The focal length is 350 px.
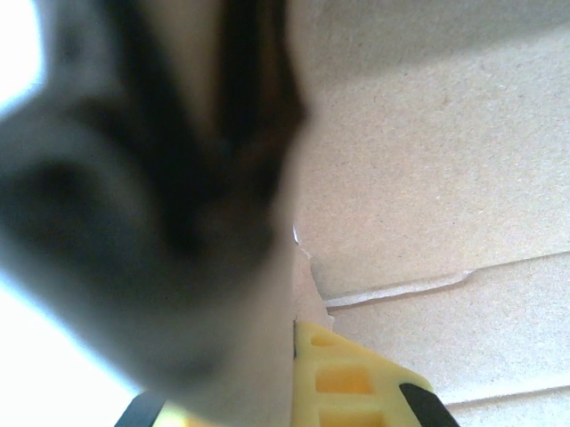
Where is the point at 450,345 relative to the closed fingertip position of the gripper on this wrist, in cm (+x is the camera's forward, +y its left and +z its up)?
(5.3, -7.1, -2.0)

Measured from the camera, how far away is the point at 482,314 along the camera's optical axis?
14.8 centimetres

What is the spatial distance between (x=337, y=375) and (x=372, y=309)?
9.1cm

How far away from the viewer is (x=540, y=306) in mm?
147

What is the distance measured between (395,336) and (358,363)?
9.0cm

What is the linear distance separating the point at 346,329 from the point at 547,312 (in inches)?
3.30

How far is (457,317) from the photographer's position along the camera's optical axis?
0.149m

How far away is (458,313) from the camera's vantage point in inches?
5.90

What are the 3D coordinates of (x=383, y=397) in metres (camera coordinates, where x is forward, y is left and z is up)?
(0.058, -0.017, -0.030)

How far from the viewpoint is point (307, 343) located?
7.9 cm

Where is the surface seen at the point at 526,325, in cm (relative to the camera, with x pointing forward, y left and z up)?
(14.5, -10.3, -4.6)

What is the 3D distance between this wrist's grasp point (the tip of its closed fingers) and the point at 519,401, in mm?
107

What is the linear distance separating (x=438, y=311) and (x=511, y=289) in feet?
0.109

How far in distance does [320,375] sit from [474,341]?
108 millimetres

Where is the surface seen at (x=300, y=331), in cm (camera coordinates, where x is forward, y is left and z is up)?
(8.5, -0.5, -2.8)

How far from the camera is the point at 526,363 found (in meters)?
0.139

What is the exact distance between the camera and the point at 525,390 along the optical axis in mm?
135

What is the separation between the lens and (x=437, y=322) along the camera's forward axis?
0.491 feet

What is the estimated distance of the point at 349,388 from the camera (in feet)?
0.228
